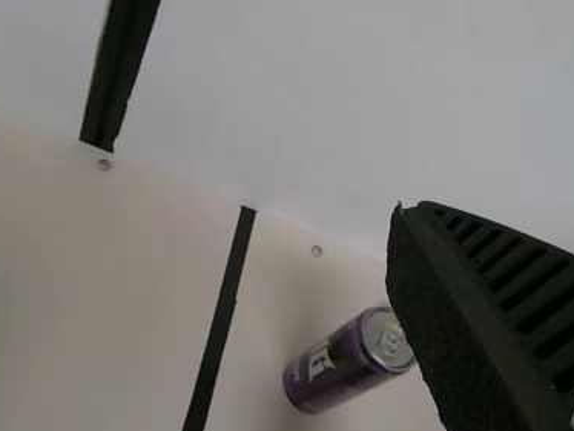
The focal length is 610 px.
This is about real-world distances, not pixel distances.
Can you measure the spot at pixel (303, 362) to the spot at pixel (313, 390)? 26 millimetres
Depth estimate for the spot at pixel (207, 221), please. 657 millimetres
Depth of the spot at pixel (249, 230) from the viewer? 673 millimetres
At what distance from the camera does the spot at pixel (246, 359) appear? 598 millimetres
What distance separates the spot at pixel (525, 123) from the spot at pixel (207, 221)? 327 millimetres
